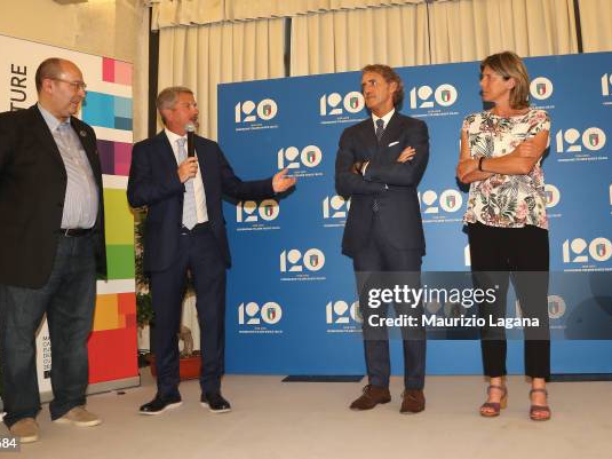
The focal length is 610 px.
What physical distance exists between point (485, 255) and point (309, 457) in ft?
4.30

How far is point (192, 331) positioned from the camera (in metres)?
5.79

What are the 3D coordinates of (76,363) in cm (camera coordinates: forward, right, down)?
(322, -122, 71)

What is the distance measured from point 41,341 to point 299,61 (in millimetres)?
3467

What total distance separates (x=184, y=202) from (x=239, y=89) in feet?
5.10

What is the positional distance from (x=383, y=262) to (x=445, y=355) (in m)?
1.25

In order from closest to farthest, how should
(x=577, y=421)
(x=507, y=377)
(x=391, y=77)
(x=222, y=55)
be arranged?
(x=577, y=421)
(x=391, y=77)
(x=507, y=377)
(x=222, y=55)

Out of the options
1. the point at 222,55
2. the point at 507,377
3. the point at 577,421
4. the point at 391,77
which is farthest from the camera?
the point at 222,55

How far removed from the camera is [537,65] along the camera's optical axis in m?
4.24

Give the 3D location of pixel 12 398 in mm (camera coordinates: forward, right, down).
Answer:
(2917, -1419, 817)

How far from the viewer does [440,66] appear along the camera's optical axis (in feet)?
14.2

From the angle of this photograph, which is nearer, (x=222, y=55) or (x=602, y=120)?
(x=602, y=120)

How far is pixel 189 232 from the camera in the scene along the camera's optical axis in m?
3.37

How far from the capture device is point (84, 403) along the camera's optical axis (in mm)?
3277

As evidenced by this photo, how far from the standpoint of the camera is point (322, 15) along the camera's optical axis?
5.83 m

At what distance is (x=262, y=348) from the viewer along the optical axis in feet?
14.8

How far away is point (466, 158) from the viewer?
10.5 ft

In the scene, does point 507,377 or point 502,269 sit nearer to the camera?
point 502,269

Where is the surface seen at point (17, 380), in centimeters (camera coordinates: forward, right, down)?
(292, -140, 73)

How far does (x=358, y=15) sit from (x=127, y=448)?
4458 millimetres

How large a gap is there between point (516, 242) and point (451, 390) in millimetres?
1189

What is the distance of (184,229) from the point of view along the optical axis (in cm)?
337
